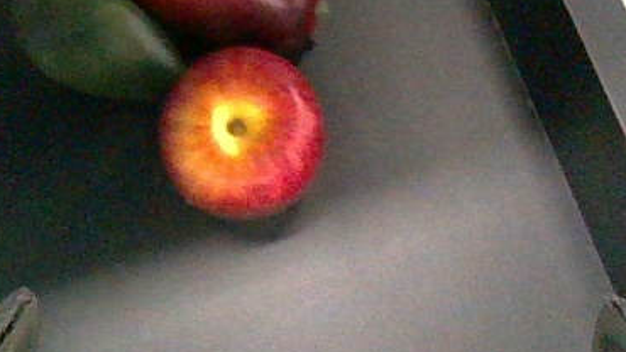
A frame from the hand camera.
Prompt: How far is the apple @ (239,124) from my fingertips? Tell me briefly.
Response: Distance is 197 mm.

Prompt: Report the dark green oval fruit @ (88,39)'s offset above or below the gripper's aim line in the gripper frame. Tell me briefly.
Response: Move the gripper 38 mm down.

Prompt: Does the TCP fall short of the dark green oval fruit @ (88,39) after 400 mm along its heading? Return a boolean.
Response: False

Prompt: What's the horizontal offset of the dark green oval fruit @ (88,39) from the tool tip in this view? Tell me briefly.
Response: 91 mm left or so.

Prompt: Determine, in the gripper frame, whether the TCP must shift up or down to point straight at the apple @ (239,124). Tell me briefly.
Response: Go down.

